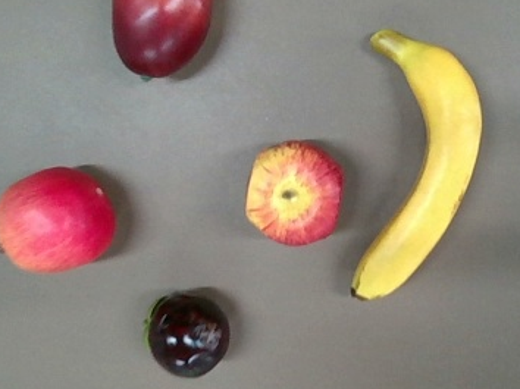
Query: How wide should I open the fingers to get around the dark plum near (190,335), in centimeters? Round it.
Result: My estimate is 6 centimeters.
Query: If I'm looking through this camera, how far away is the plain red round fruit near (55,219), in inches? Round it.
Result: 15 inches or so.
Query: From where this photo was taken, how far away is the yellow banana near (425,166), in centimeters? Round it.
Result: It's about 39 centimeters away.
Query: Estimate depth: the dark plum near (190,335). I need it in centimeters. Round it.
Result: 40 centimeters or so.
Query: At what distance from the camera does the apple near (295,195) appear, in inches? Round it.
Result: I'd say 14 inches.
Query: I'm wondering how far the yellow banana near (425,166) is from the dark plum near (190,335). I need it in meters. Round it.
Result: Looks like 0.20 meters.
